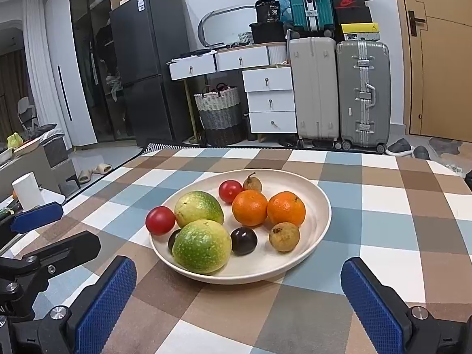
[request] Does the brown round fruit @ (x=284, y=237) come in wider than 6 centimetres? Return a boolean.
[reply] False
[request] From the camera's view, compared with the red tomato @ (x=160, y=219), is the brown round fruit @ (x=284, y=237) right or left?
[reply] Right.
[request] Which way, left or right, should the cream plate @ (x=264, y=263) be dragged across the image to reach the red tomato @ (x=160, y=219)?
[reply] Left.
